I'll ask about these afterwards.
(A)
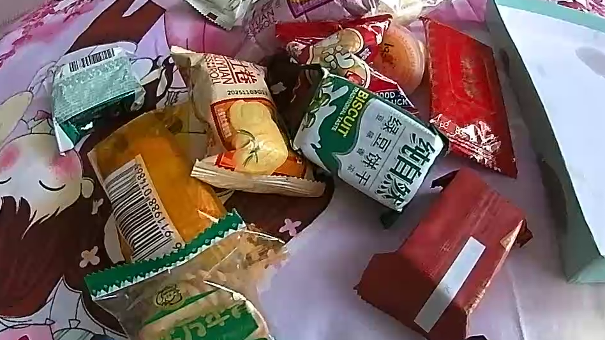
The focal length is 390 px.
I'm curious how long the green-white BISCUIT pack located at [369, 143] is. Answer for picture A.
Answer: 5.9 centimetres
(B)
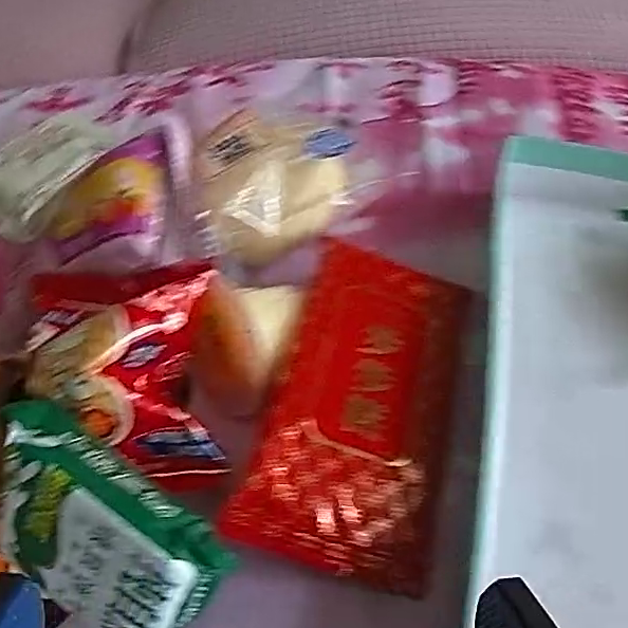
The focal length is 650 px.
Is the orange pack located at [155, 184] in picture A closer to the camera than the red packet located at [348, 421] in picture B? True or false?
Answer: true
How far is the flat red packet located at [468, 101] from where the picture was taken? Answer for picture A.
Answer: 19.0 centimetres
